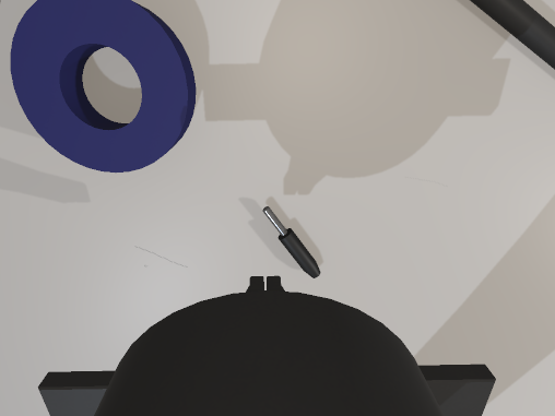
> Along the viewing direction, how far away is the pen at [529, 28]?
Approximately 136 mm.
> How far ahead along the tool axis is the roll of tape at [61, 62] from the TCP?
Approximately 23 mm.
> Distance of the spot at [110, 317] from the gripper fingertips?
Approximately 114 mm.
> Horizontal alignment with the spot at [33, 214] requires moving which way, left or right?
Left.
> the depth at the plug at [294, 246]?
Approximately 177 mm.
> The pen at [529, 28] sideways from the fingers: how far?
Right: 106 mm.
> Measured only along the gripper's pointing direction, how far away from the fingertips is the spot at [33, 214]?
Approximately 41 mm.
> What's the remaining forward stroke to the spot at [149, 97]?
Approximately 23 mm.
